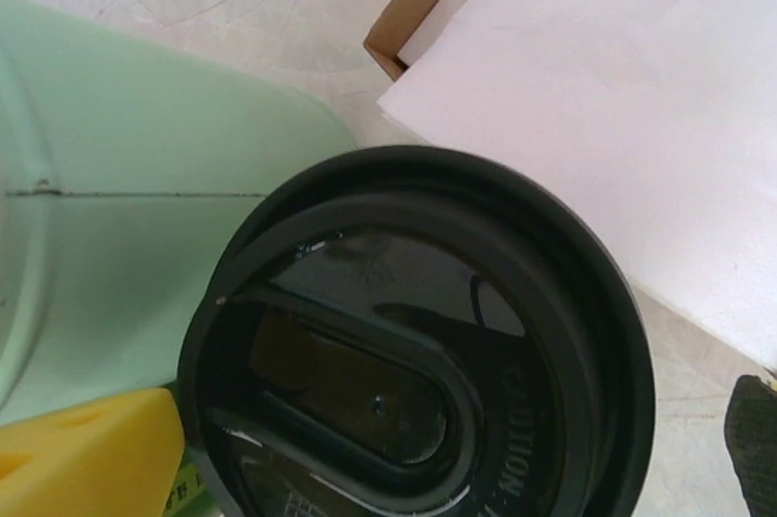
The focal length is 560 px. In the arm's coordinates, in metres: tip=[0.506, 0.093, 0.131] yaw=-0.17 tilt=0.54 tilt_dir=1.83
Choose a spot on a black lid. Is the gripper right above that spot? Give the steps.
Black lid: at (415, 360)
Spot straight below the gripper: (456, 415)
Offset right in the image ≈ -0.005 m
Offset up in the image ≈ 0.010 m
Image right, in the arm's axes = (cos(yaw), sin(yaw)) = (cos(-0.17), sin(-0.17)) = (0.986, -0.169)
Image up, in the arm's axes = (-sin(yaw), cos(yaw)) = (0.169, 0.986)
Move = offset right · image right + offset up · image up = -0.005 · (0.986, -0.169) + 0.010 · (0.169, 0.986) = (-0.003, 0.011) m
Target = tip + move = (0.506, 0.093) + (-0.003, 0.011) = (0.503, 0.104) m
Length of the move = √((-0.003)² + 0.011²) = 0.011 m
Lined up (within 0.02 m)? 0.011 < 0.02, so yes
